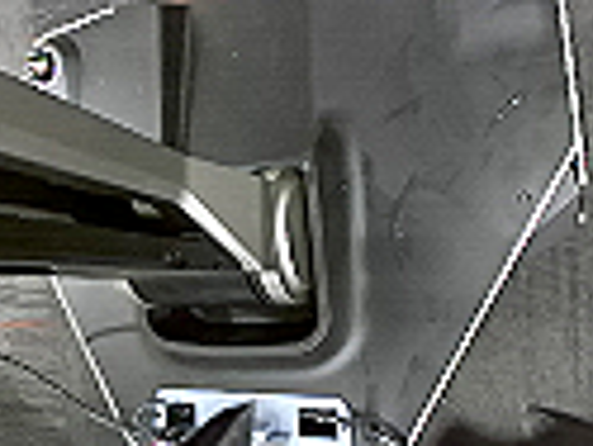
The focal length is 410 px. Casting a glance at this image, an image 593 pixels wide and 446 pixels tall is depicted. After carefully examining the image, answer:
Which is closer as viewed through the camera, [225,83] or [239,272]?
[239,272]

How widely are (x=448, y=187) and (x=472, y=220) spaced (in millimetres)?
37

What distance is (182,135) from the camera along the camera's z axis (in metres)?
0.524

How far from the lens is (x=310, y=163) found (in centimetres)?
40.7

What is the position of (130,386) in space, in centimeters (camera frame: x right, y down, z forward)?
(-19.8, 19.7, 51.0)

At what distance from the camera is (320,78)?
0.434 metres

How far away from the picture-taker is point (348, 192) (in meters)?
0.414

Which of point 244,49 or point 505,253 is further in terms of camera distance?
point 244,49

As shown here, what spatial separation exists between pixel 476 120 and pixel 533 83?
2.22 inches

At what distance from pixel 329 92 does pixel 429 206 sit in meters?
0.157

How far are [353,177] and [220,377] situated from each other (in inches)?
10.35

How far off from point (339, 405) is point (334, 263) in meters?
0.141

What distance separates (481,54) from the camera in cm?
37.2

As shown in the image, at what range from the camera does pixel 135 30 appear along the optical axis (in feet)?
1.740

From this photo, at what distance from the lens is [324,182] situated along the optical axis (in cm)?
42.4

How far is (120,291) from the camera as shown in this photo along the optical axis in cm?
51.5

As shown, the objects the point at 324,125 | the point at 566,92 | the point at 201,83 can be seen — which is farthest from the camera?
the point at 201,83

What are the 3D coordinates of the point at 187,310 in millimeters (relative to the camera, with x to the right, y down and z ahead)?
(-125, 102, 488)

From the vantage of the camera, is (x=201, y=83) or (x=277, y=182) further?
(x=201, y=83)

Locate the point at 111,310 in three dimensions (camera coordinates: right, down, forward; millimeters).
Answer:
(-224, 107, 518)

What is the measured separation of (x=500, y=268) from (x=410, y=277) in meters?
0.080

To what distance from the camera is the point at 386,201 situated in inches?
15.73

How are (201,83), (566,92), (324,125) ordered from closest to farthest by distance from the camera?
(566,92), (324,125), (201,83)
